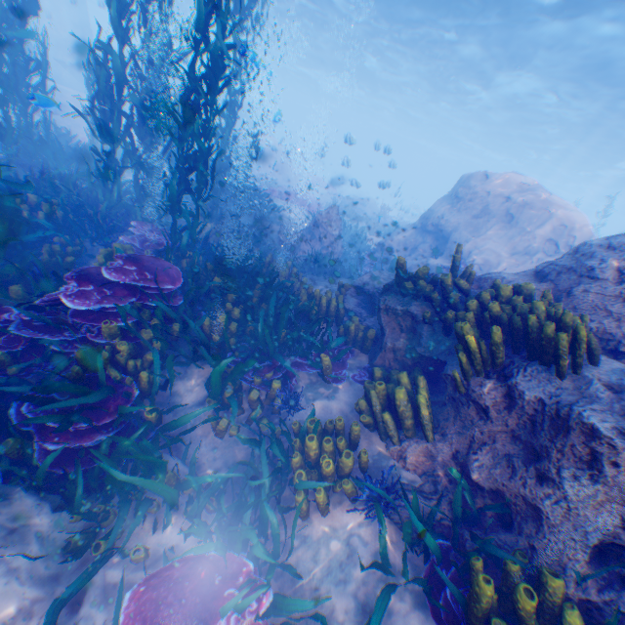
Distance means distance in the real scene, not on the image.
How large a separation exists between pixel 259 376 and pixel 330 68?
139 feet

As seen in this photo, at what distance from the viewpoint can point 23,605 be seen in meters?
2.55

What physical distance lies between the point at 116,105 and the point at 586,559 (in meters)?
10.7

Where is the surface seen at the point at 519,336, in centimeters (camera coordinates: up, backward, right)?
(-29, -382, 252)

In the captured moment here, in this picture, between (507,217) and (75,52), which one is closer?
(507,217)

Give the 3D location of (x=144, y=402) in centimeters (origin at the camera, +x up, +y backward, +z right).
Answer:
(-121, -419, -226)

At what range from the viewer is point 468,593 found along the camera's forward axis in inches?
108

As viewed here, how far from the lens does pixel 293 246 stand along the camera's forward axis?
41.8 ft

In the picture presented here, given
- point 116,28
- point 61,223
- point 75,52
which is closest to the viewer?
point 116,28

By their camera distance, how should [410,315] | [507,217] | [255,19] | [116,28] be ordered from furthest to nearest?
1. [507,217]
2. [255,19]
3. [116,28]
4. [410,315]

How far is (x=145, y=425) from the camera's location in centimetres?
368

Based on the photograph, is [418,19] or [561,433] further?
[418,19]

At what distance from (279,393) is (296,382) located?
0.53 metres

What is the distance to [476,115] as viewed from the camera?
109ft

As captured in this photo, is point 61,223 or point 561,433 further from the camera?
point 61,223

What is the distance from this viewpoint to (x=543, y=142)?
1331 inches

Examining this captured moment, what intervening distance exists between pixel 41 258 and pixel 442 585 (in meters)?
7.92

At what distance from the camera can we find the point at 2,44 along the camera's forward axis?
761 centimetres

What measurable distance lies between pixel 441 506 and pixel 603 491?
1.46 m

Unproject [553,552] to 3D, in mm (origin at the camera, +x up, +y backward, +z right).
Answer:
(-2162, -2818, 2171)

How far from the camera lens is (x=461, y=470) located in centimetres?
337

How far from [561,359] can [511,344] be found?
734 millimetres

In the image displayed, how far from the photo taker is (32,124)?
941 centimetres
